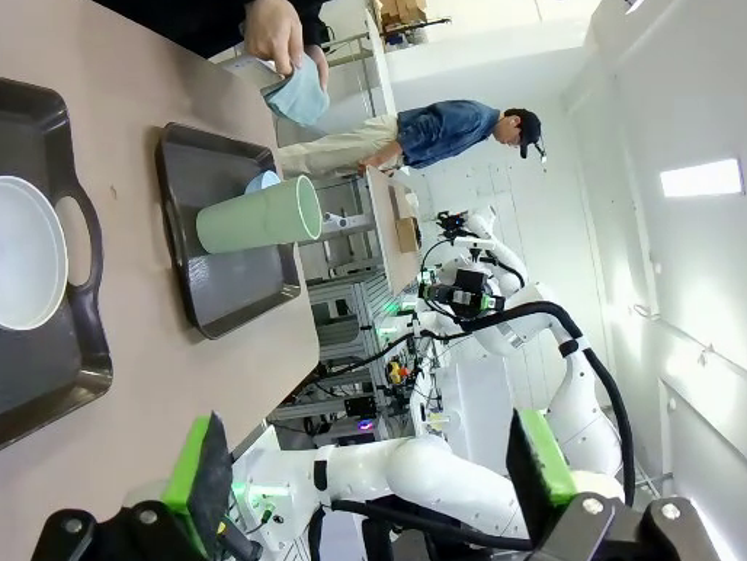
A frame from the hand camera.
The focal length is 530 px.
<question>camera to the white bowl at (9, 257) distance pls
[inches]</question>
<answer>13.5 in</answer>
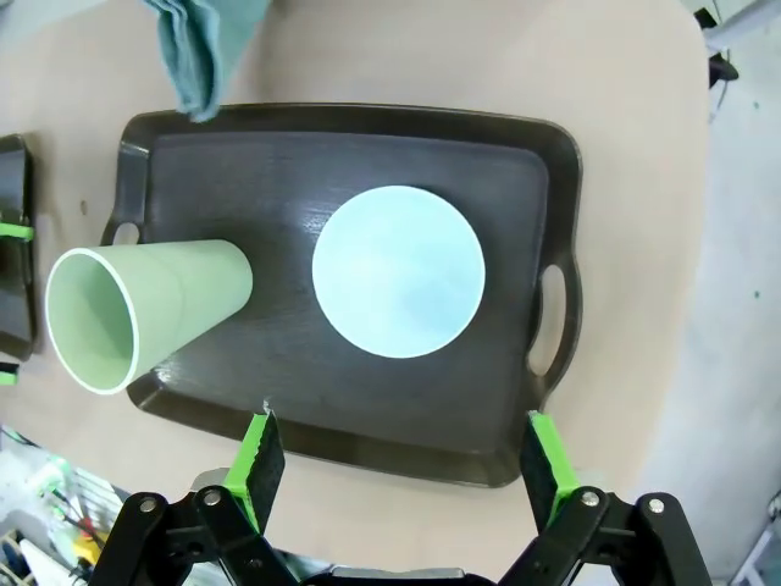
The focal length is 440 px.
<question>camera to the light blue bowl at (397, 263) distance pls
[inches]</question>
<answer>11.3 in</answer>
